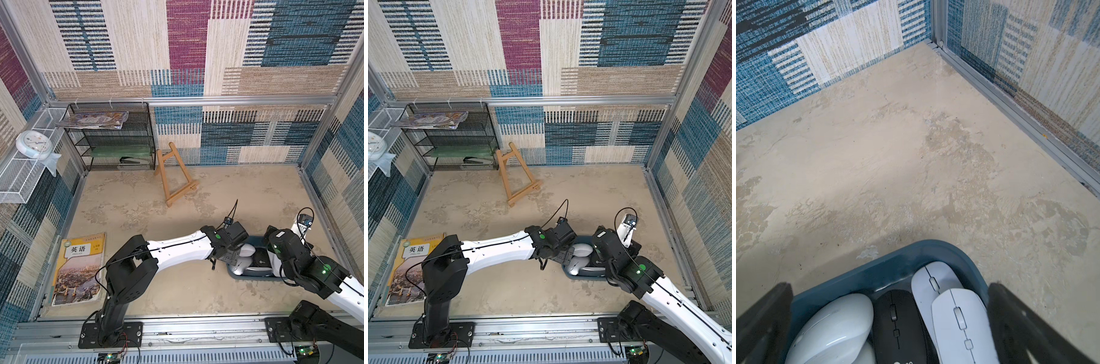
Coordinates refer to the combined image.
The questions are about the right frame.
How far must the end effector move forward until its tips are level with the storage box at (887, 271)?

Around 11.4 cm

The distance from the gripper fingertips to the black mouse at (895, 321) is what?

Around 16.9 cm

